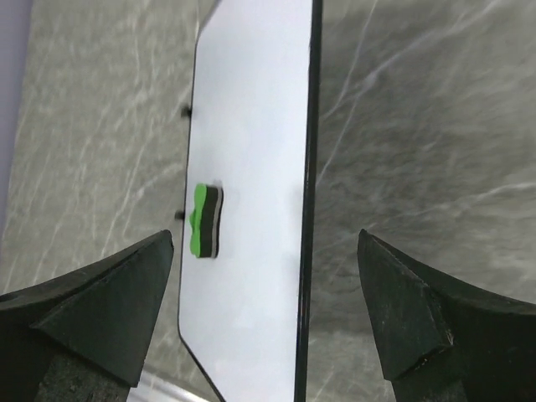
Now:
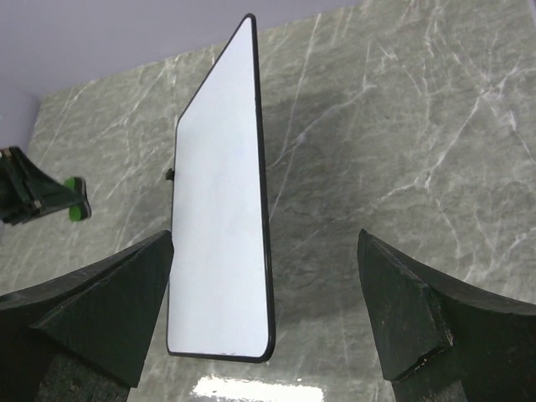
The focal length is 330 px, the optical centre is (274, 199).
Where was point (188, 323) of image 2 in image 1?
[198, 326]
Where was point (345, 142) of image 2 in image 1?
[438, 97]
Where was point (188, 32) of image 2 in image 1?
out of view
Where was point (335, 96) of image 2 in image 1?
[436, 15]
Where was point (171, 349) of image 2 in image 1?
[182, 336]
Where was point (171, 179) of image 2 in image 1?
[188, 117]
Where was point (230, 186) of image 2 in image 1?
[257, 183]
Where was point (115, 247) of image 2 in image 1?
[126, 193]
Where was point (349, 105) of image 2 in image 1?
[458, 33]
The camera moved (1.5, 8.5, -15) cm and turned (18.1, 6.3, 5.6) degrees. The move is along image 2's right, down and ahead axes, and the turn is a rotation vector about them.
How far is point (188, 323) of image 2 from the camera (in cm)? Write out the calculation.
Match in image 1: (198, 326)
Lens distortion: small
With the camera's turn undone = (198, 326) rotated by (-18.1, -6.3, -5.6) degrees = (160, 487)
Shift in y = 487 - 323 = 164 px
Pixels from centre = 487 - 199 = 288 px
Depth = (focal length * move down - pixels from centre * move ahead) / shift = (330 * 8.5 - 288 * (-15)) / 164 = (2805 - (-4320)) / 164 = 7125 / 164 = 43.4 cm
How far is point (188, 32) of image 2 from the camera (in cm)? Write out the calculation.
Match in image 1: out of view, so can't triangulate
Estimated depth ≈ 69.7 cm
